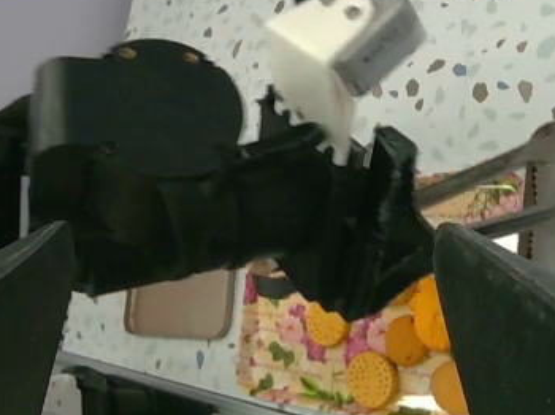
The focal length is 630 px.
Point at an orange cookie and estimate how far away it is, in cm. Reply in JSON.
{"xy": [375, 382], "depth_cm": 53.6}
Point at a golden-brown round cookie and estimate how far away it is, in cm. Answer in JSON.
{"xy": [329, 328], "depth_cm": 58.3}
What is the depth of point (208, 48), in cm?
85.6
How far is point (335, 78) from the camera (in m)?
0.250
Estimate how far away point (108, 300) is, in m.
0.856
